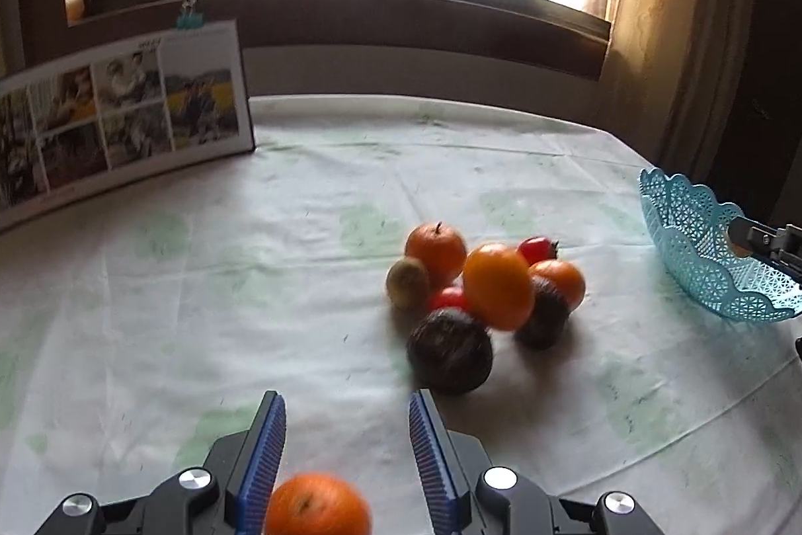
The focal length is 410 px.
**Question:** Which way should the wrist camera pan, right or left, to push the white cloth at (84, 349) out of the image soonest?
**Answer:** right

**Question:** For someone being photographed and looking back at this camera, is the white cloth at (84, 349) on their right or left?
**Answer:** right

